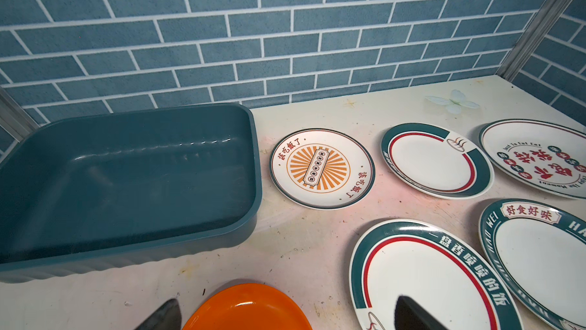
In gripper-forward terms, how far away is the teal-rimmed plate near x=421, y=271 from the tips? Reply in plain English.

The teal-rimmed plate near x=421, y=271 lies ahead of the gripper tips, along the gripper axis, by 14.2 cm.

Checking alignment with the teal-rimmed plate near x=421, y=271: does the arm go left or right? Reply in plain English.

To grasp the teal-rimmed plate near x=421, y=271, the jaws have to slide right.

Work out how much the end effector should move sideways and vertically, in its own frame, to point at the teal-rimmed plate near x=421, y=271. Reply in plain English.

The in-plane displacement from the gripper axis to the teal-rimmed plate near x=421, y=271 amounts to 18.0 cm right and 13.9 cm down.

